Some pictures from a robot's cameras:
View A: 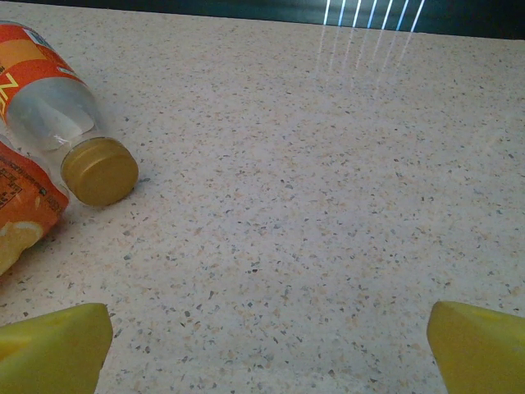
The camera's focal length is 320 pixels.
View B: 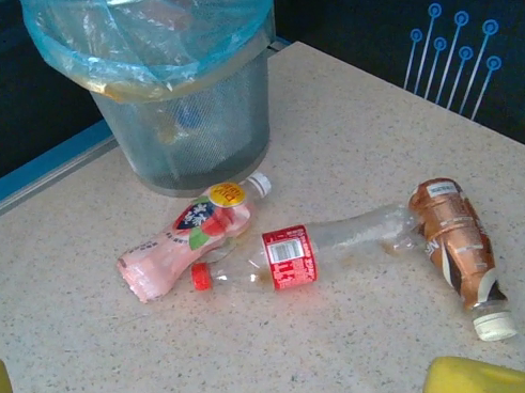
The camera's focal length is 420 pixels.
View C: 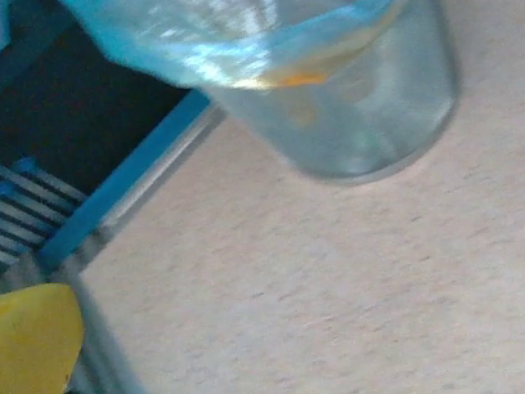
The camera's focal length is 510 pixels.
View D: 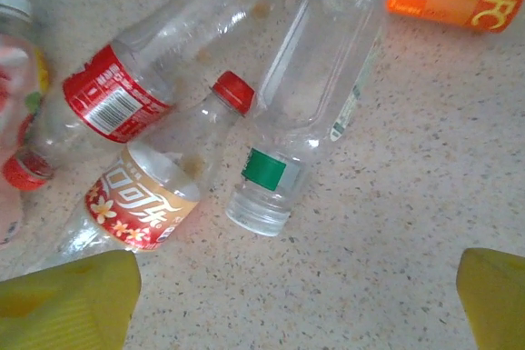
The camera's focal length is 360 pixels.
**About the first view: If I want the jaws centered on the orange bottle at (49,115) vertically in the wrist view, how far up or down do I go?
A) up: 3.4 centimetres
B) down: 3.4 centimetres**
A

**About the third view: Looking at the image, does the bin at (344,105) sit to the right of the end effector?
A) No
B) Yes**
B

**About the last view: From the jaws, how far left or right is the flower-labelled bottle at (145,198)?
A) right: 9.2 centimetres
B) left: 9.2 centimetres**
B

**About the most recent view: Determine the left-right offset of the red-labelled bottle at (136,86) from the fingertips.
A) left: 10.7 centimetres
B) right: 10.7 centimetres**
A

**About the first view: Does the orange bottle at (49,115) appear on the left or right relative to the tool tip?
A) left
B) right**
A

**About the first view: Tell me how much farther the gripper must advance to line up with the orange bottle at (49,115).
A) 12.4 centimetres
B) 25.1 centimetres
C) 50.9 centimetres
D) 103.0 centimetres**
A

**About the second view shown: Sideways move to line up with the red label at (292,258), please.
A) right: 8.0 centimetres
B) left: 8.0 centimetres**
A

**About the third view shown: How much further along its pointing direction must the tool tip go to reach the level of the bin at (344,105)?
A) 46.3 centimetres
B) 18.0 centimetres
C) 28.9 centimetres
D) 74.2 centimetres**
C

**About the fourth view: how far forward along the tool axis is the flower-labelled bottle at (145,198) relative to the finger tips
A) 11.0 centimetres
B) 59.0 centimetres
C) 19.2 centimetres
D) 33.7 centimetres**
A

